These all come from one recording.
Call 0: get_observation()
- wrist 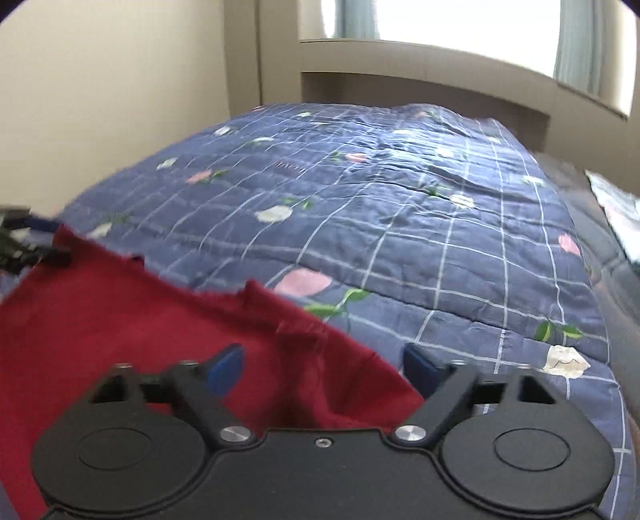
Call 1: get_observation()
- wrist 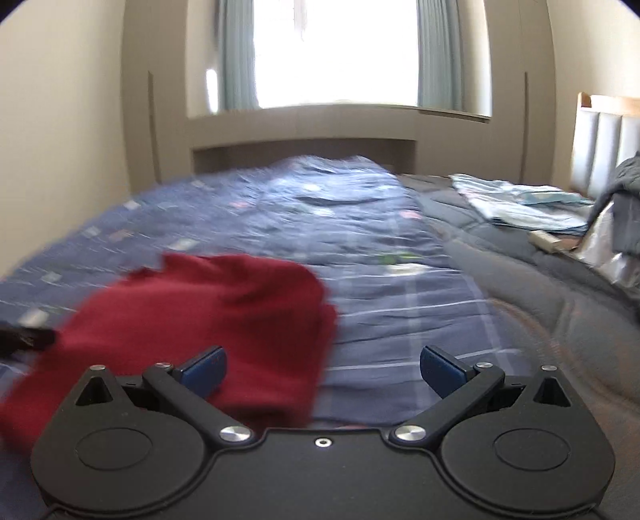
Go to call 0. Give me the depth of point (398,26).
53.0 inches
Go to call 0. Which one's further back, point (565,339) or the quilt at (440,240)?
The quilt at (440,240)
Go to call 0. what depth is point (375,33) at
54.8 inches
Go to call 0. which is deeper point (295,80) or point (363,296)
Point (295,80)
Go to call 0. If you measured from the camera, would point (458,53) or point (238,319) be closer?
Point (238,319)
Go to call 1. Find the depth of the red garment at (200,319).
7.7 inches
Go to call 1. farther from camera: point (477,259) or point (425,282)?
Point (477,259)
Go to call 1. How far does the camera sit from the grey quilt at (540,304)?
12.4 inches
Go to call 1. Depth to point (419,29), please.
59.2 inches
